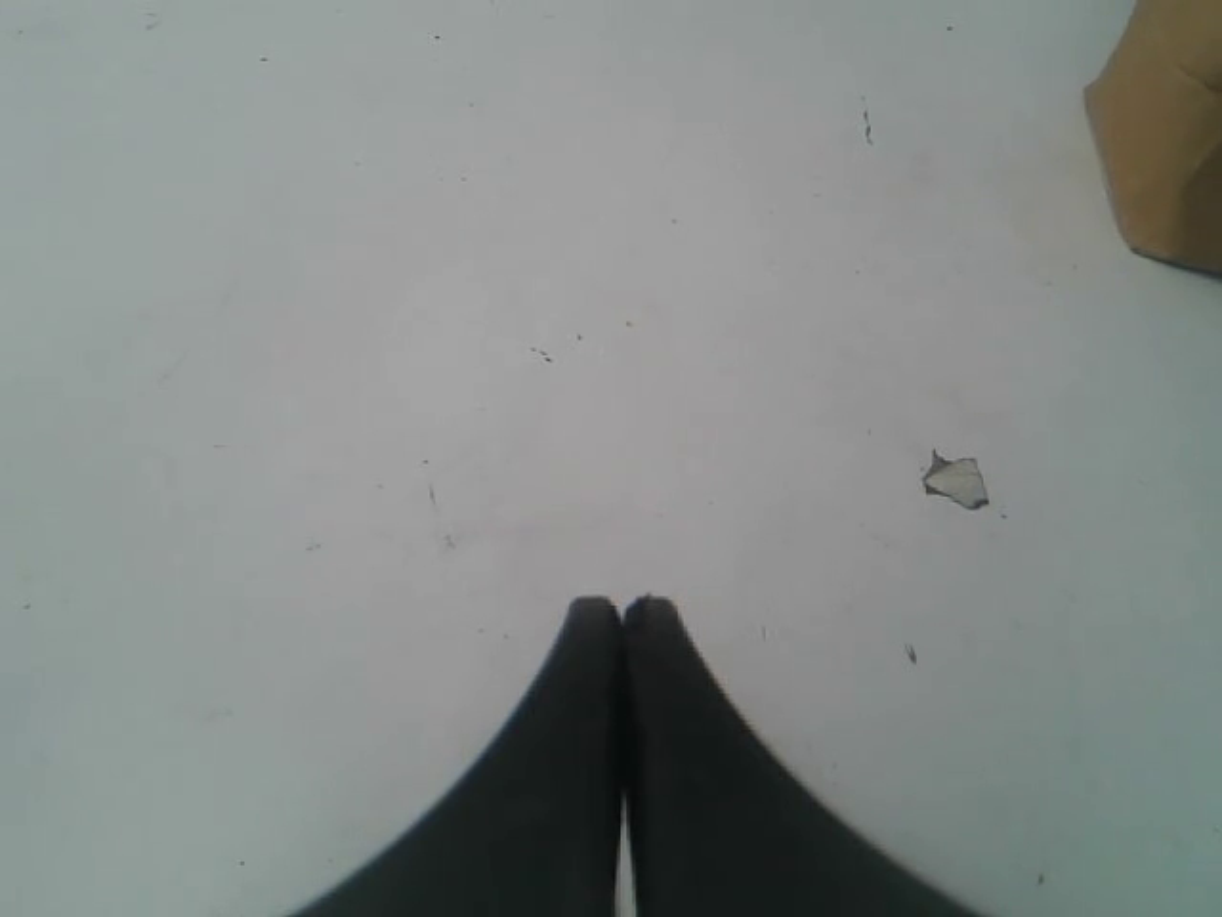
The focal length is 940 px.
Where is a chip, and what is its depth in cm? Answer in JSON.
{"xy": [955, 480], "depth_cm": 29.8}
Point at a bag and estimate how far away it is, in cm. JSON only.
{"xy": [1163, 134], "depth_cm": 38.1}
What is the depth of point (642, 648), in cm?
10.0
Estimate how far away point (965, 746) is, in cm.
23.7
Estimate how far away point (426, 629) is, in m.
0.236
